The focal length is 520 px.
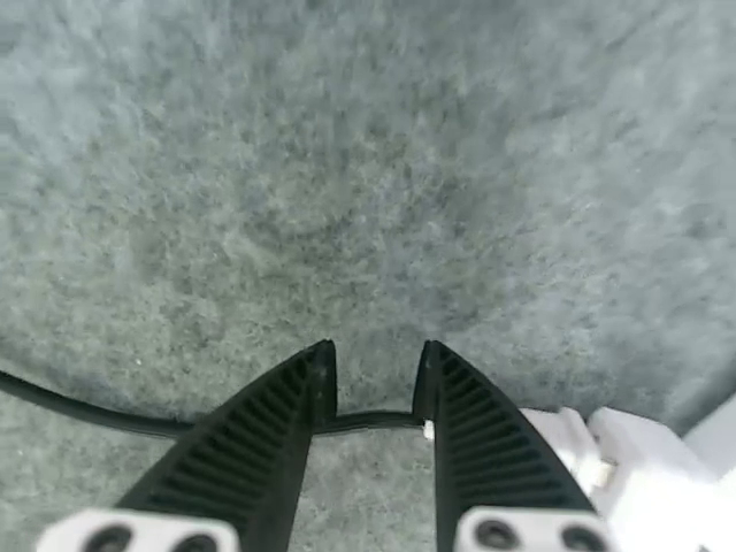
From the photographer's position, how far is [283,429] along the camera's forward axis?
9.9cm

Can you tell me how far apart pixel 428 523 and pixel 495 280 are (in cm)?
7.1

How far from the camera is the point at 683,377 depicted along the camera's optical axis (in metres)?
0.137

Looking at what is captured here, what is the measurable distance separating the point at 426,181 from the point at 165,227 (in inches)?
2.47

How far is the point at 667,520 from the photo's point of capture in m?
0.114

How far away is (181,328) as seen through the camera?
12.9cm

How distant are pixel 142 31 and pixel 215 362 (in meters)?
0.078

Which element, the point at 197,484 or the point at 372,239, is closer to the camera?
the point at 197,484

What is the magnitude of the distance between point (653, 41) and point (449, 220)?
2.41 inches

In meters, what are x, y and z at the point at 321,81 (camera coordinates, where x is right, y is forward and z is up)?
(-0.013, 0.118, 0.044)

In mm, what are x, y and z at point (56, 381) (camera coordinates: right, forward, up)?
(-81, 130, -26)

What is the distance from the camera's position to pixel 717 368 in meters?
0.137

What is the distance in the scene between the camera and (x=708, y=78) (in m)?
0.121

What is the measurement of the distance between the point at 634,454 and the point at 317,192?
93 millimetres

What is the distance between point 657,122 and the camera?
0.403 ft

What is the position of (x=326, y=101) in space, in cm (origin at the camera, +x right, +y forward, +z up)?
(-1.2, 11.9, 4.0)

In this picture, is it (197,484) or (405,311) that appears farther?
(405,311)

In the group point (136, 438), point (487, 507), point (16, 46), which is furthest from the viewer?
point (136, 438)

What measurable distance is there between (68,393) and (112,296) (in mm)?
29

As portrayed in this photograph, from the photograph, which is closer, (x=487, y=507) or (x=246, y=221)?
(x=487, y=507)

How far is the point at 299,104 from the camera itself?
119mm

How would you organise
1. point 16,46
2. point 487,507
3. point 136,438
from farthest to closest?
point 136,438 → point 16,46 → point 487,507

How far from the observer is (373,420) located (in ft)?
0.430
